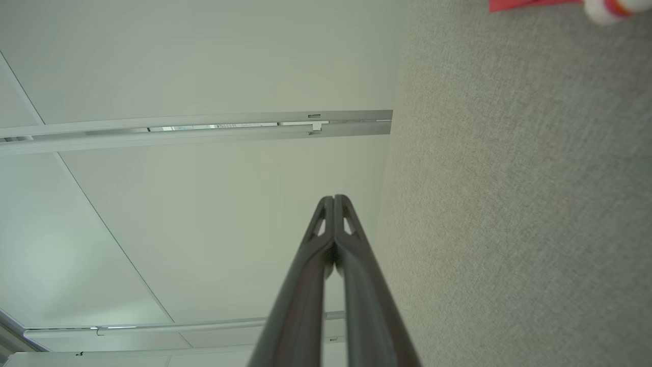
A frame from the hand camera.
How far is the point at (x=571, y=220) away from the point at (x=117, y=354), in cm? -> 183.8 cm.
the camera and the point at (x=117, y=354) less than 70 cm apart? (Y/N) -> N.
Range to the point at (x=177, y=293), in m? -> 1.013 m.
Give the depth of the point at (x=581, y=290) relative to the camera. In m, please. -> 0.120 m.
